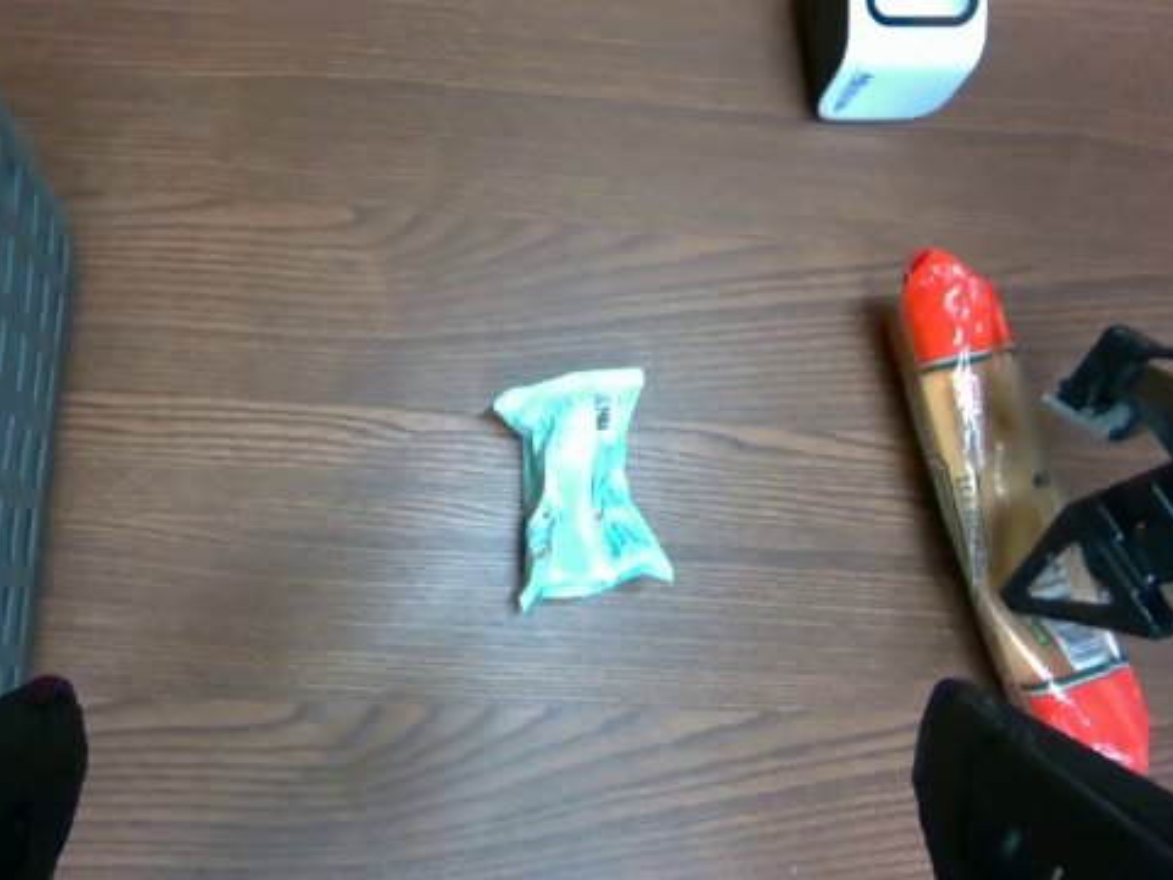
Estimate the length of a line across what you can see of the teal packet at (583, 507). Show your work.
True size: about 12.0 cm
Edge pixels: (565, 376), (596, 592)
Size in pixels = sqrt((596 - 565)^2 + (592 - 376)^2) = 218 px
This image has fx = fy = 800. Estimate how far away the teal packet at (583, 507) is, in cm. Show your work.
Distance = focal length * true size / size in pixels = 800 * 12.0 / 218 = 44.0 cm
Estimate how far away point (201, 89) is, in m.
0.481
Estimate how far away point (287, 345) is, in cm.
45.4
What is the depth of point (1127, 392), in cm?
38.2
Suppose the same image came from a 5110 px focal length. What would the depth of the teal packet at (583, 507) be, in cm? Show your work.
Distance = focal length * true size / size in pixels = 5110 * 12.0 / 218 = 281.3 cm
